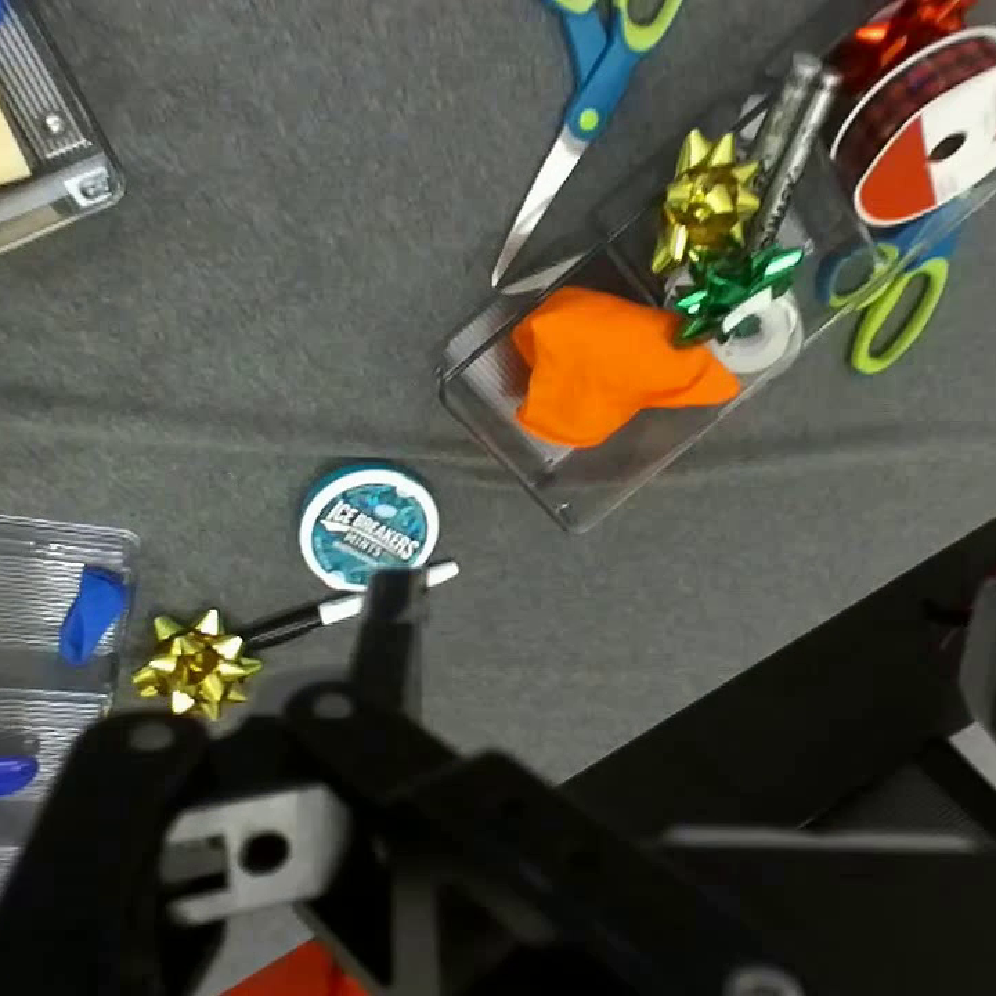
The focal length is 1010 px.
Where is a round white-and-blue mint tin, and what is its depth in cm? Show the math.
Pixel: (368, 527)
Edges: (302, 550), (432, 496)
Span in the image = √((432 - 302)² + (550 - 496)²) = 141 px
True span ≈ 7.9 cm
Depth = focal length × true span / span in the image = 1010 × 7.9 / 141 = 56.6 cm
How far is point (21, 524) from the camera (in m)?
0.523
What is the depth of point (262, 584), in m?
0.583
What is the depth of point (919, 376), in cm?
64.8
